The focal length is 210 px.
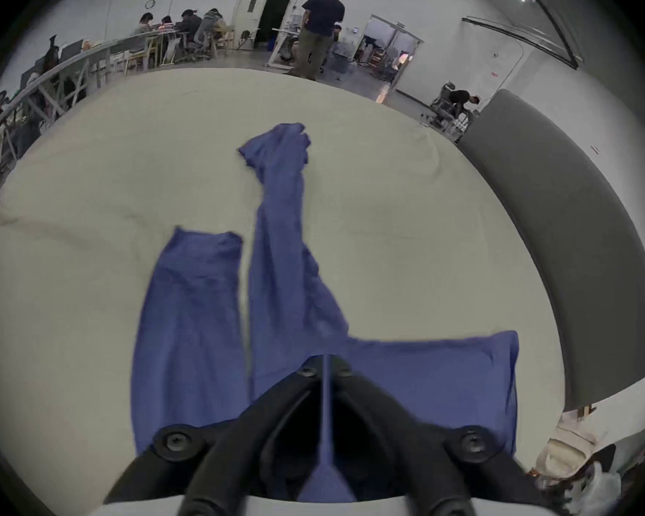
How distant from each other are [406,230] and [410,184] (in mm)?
154

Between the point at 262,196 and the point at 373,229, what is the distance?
157mm

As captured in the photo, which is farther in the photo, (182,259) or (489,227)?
(489,227)

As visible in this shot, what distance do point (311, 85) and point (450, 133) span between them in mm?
4816

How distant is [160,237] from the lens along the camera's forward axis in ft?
0.601

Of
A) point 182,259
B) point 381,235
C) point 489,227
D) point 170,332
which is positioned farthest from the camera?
point 489,227

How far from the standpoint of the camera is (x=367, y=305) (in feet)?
0.732

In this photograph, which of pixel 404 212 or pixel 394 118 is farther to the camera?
pixel 394 118

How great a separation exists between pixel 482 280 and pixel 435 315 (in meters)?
0.186

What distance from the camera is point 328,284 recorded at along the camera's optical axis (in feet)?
0.726

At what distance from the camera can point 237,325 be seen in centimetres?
14.0

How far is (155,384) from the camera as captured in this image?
11.2cm

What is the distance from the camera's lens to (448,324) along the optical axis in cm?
24.7

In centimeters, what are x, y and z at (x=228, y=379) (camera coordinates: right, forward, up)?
(-6.4, 11.8, -8.3)

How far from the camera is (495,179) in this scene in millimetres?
740

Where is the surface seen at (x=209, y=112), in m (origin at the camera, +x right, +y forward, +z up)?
(-0.247, 0.341, 0.321)

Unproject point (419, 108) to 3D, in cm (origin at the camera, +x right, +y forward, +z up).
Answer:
(276.3, 459.5, 431.6)

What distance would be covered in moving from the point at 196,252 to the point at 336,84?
409.7cm

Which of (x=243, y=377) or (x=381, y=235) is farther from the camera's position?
(x=381, y=235)

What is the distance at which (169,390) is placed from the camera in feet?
0.376

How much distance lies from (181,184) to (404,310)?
0.328m

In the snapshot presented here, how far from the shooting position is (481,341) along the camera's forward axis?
0.808 ft

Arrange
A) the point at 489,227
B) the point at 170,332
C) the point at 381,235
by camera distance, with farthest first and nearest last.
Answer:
1. the point at 489,227
2. the point at 381,235
3. the point at 170,332
